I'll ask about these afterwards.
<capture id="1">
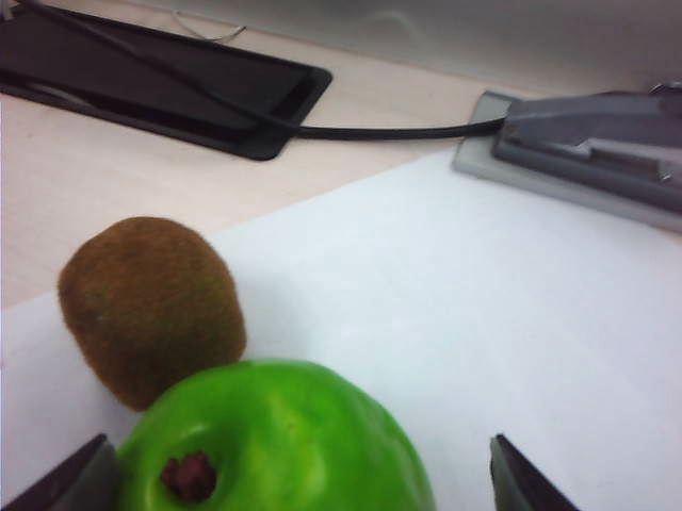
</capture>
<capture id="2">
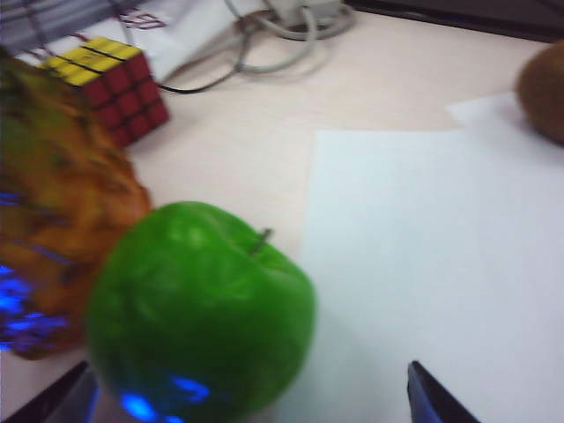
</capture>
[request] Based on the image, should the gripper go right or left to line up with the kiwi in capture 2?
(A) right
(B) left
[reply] (A) right
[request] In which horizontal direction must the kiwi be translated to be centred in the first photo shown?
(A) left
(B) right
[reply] (B) right
